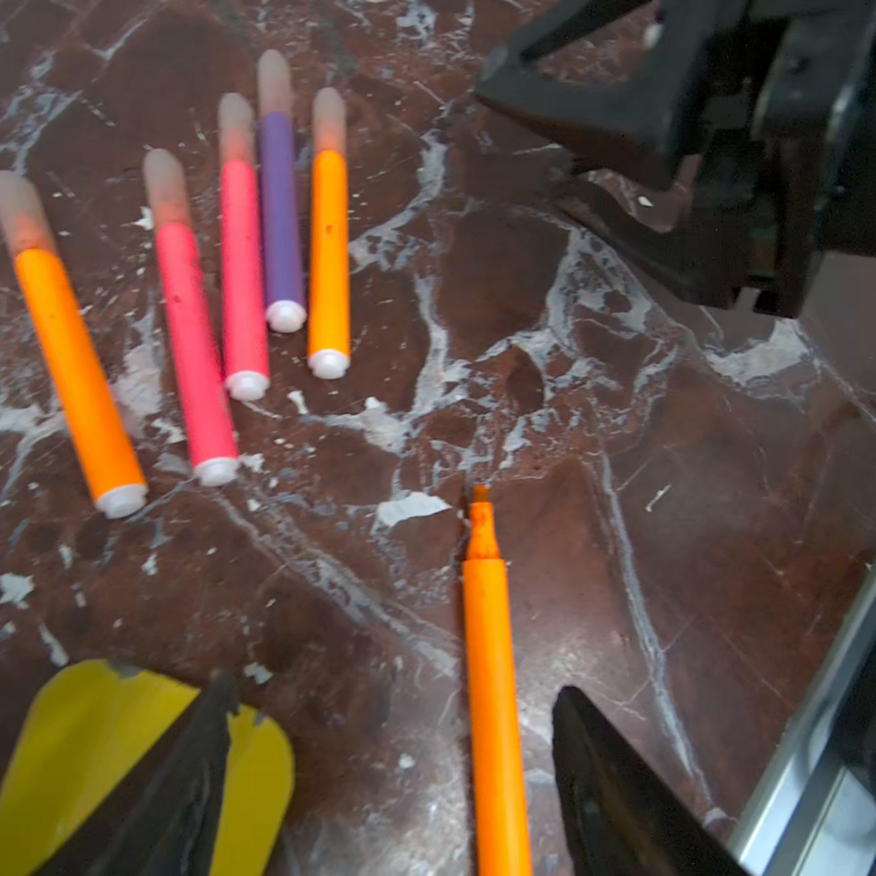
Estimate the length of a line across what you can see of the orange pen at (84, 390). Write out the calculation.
Real span ≈ 13.6 cm
Endpoints: (9, 171), (127, 515)
Span in pixels = √((127 − 9)² + (515 − 171)²) = 364 px
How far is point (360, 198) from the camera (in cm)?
23.1
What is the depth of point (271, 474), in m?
0.18
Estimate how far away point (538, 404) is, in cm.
21.1
